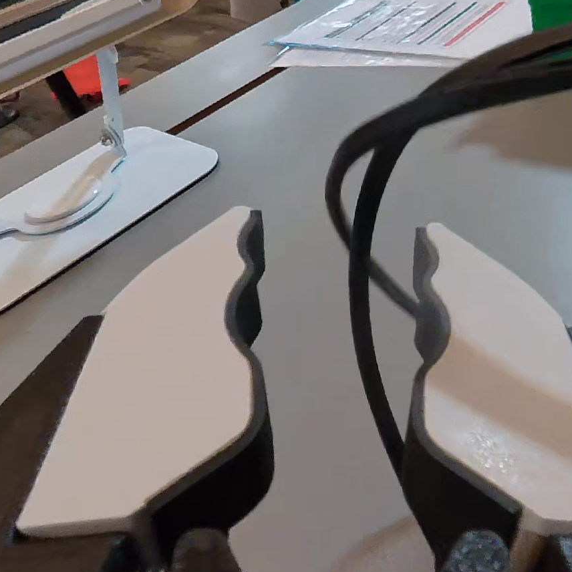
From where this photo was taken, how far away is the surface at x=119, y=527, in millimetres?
66 millimetres

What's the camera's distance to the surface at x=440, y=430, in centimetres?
7.2 centimetres

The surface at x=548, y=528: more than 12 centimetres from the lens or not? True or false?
False

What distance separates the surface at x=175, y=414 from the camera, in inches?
3.1 inches

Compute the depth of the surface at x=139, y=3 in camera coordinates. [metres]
0.345 metres

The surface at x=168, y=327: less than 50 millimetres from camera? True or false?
False

